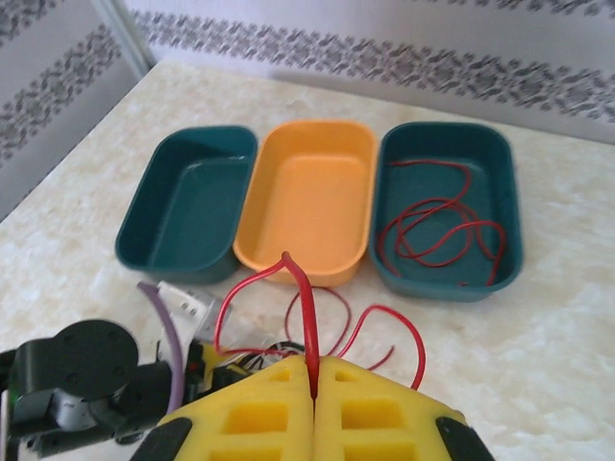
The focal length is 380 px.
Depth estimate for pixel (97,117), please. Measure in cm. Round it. About 78 cm.
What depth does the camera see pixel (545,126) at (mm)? It's roughly 555 mm from the lens.
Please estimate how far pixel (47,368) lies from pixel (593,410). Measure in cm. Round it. I'd say 47 cm.
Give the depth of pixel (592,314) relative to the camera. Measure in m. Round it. 0.42 m from the camera.
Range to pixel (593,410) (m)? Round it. Maybe 0.37 m.
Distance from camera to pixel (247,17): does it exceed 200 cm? No.
